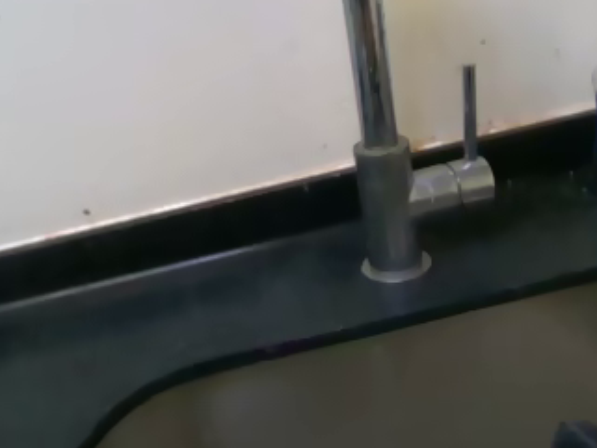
Input: How far is point (575, 34) from where the picture was taken in cm?
Output: 47.3 cm
Input: Next: point (410, 196) or point (395, 54), which is closer to the camera?
Output: Point (410, 196)
Input: Distance from camera to point (382, 186): does it exceed 20 cm?
Output: Yes
Input: How much distance lies between point (410, 196) and point (190, 302), point to point in cm?
Output: 16.4 cm
Input: How far away from the viewer does point (469, 93) sit in cm?
Output: 40.0 cm
Input: How far from point (382, 186) is point (469, 93) in cm?
Output: 8.8 cm
